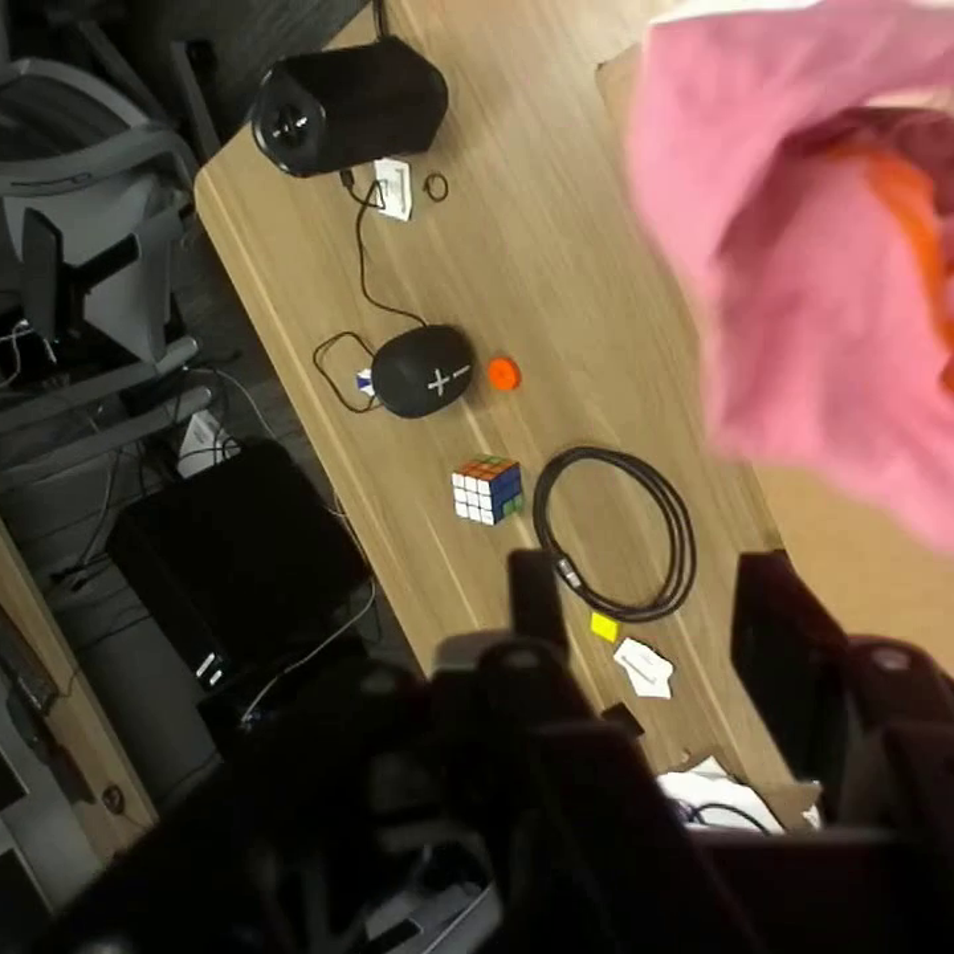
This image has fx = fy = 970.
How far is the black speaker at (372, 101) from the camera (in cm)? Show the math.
True span ≈ 20.1 cm
Opposite edges: (251, 126), (446, 87)
Span in the image = √((446 − 251)² + (126 − 87)²) = 199 px
Depth = focal length × true span / span in the image = 970 × 20.1 / 199 = 98.0 cm
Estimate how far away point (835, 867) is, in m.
0.092
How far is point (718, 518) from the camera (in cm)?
99.3
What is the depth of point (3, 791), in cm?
264.0
